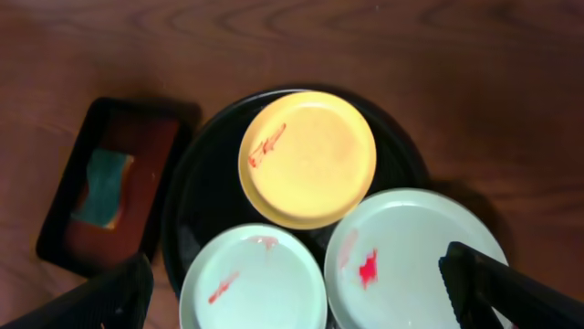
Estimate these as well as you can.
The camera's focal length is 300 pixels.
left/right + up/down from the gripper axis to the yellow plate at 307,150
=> It's 2.2 cm right and 8.4 cm down.
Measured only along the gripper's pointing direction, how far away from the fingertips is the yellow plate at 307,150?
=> Around 31.2 cm forward.
